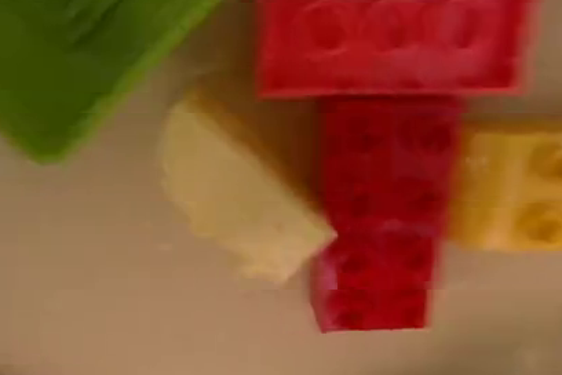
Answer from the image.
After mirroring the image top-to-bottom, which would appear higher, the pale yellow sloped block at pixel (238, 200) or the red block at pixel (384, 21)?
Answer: the pale yellow sloped block
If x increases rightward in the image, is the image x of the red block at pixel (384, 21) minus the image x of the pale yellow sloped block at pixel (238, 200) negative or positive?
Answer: positive
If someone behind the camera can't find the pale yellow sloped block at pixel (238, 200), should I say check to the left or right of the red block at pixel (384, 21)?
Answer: left
